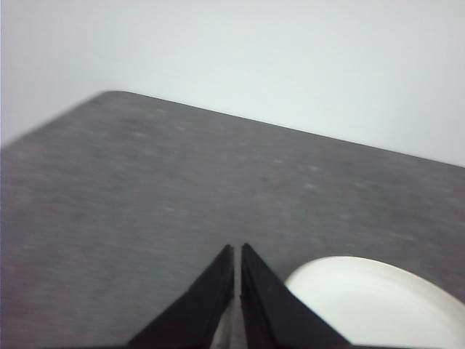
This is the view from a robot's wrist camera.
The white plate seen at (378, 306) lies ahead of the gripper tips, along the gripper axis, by 15 centimeters.
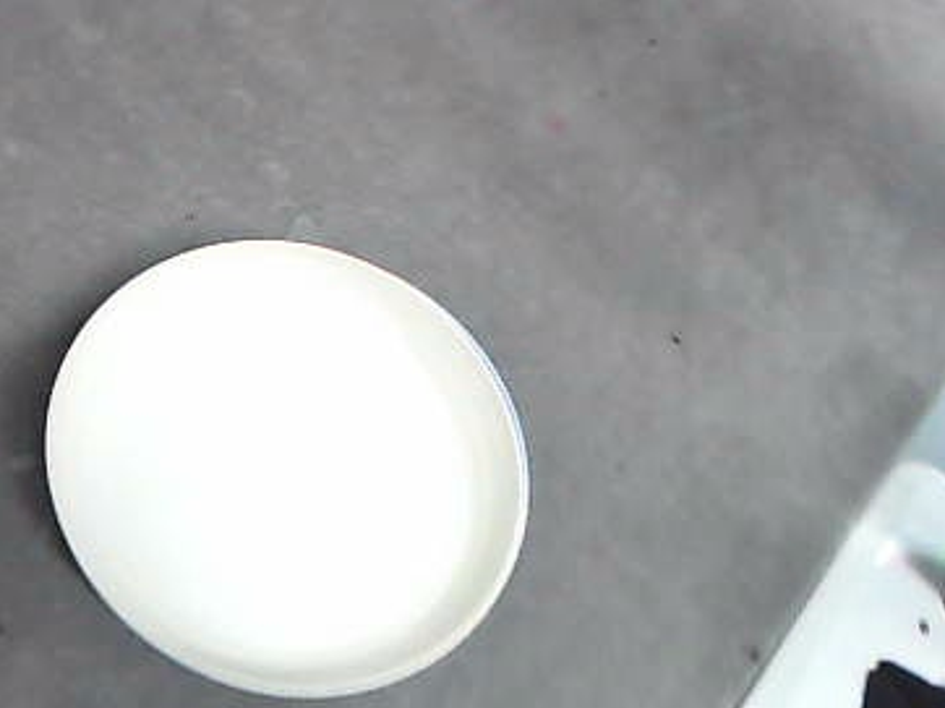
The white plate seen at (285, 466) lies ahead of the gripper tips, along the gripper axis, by 37 centimeters.
